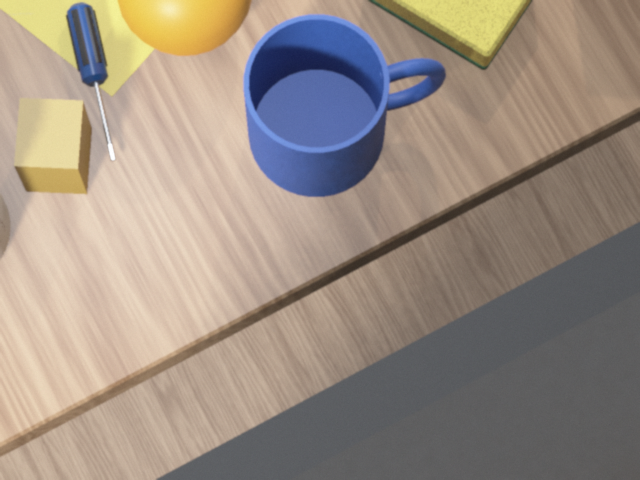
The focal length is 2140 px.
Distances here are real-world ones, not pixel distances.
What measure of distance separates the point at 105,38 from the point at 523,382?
0.62 metres

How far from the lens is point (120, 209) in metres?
1.27

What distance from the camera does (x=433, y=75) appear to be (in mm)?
1227

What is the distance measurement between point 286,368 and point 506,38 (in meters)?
0.63

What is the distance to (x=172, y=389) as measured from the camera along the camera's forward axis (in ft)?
6.11

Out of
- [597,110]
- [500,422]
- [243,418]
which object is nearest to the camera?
[500,422]

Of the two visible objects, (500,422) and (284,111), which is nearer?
(500,422)

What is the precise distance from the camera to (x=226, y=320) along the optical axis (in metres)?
1.26

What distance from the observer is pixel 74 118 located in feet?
4.05

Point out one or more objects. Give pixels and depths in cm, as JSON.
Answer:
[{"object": "block", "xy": [53, 146], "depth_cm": 123.0}]

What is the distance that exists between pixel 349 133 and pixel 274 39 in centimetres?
9.3

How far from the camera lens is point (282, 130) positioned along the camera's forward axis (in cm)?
128.3

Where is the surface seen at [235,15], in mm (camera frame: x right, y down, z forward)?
(-49, -131, 1252)

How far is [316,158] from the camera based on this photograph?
120.1cm

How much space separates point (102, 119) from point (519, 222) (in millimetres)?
699

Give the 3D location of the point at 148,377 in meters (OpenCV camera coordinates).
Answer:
(-0.102, 0.082, 1.272)

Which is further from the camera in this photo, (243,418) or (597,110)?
(243,418)

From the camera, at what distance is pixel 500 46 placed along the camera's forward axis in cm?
129.6
